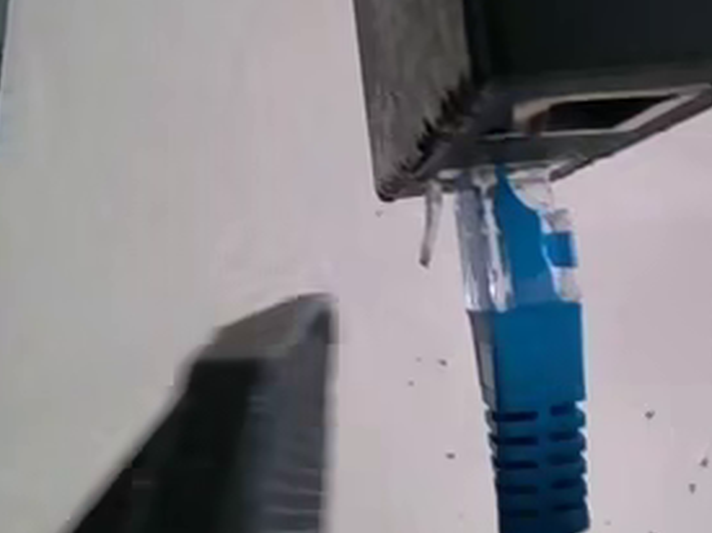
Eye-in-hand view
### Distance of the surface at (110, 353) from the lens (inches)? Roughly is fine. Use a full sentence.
The surface at (110, 353) sits 8 in from the camera.

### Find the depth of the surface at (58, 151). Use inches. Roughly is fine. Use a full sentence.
The camera is separated from the surface at (58, 151) by 9 in.

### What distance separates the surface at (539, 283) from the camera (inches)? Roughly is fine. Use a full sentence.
The depth of the surface at (539, 283) is 3 in.

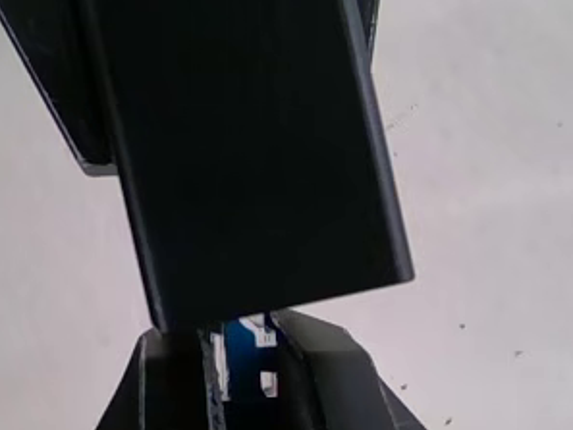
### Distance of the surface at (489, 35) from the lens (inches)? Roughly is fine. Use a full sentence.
The surface at (489, 35) sits 8 in from the camera.

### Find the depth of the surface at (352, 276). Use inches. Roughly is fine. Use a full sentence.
The camera is separated from the surface at (352, 276) by 3 in.

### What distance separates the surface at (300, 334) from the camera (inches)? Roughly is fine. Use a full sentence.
The depth of the surface at (300, 334) is 3 in.

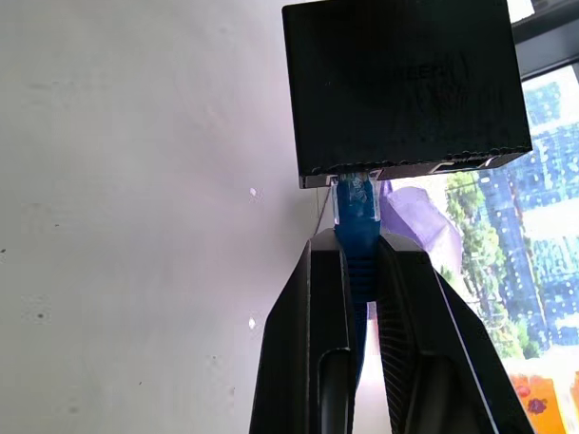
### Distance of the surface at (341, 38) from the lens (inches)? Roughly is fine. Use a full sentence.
The surface at (341, 38) sits 3 in from the camera.

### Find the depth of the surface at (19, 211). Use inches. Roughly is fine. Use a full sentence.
The camera is separated from the surface at (19, 211) by 5 in.

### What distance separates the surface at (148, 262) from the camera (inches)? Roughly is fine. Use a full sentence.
The depth of the surface at (148, 262) is 6 in.

